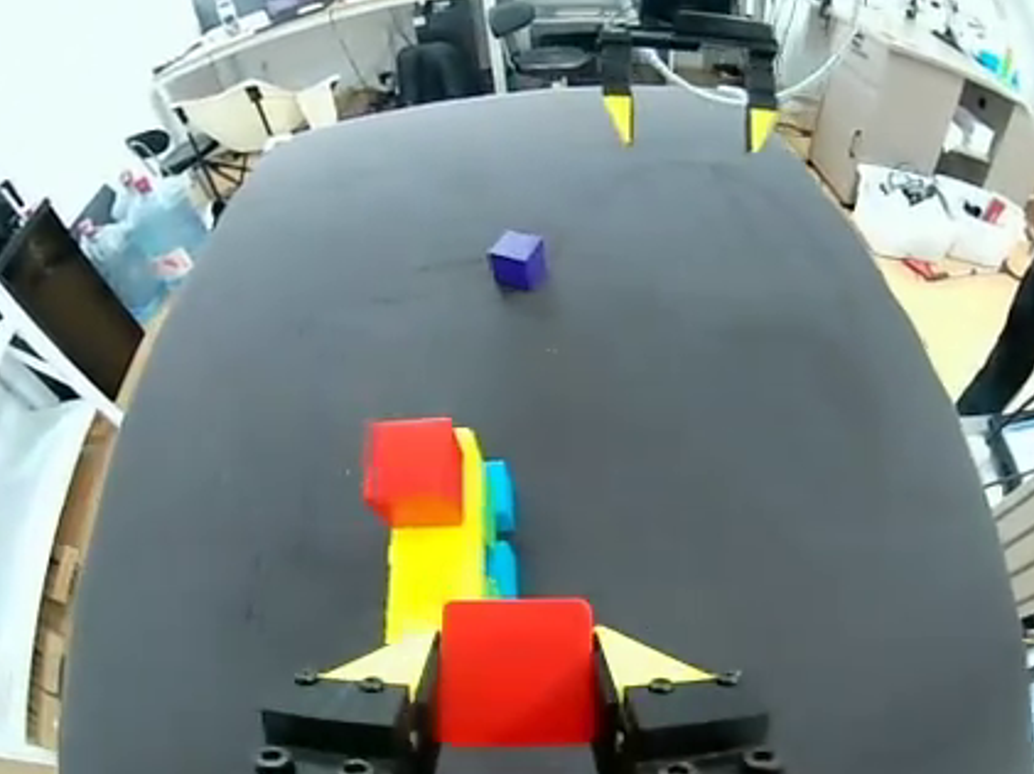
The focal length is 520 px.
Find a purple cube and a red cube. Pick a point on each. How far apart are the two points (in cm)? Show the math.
Purple cube: at (517, 256), depth ≈ 35.7 cm
Red cube: at (411, 487), depth ≈ 17.3 cm
Gap across the image ≈ 15.2 cm
Depth gap = 35.7 − 17.3 = 18.4 cm
Straight-line distance = √(gap across the image² + depth gap²) = √(15.2² + 18.4²) = 23.9 cm
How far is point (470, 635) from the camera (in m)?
0.098
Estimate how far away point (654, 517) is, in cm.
28.1
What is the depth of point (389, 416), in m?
0.335
